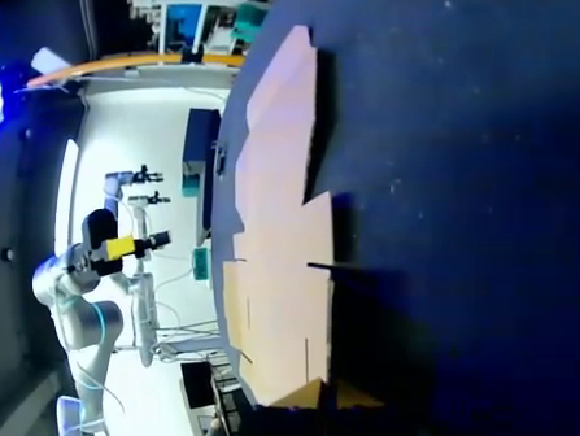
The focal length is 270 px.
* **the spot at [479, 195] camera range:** 6.9 centimeters
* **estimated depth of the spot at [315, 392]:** 8.3 centimeters
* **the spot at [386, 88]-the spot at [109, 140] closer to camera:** the spot at [386, 88]
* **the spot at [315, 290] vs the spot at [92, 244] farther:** the spot at [92, 244]
